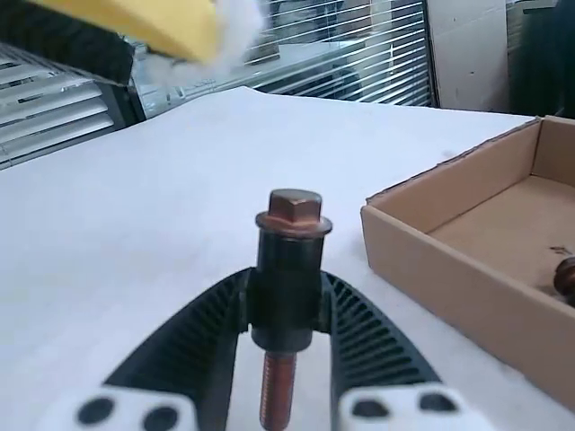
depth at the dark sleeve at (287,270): 4 inches
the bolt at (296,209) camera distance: 4 inches
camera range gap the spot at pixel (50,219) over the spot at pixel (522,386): 7 inches
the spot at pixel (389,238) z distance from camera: 8 inches
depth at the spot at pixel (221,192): 13 inches
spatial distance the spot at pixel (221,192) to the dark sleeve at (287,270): 9 inches
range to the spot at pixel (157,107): 27 inches
